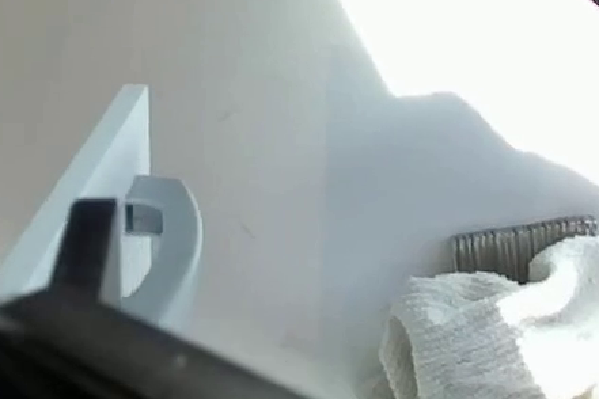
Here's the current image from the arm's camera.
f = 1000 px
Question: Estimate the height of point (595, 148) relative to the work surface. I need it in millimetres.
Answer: approx. 0 mm

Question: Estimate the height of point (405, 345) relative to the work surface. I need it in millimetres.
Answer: approx. 34 mm

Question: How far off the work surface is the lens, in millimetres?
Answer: approx. 540 mm

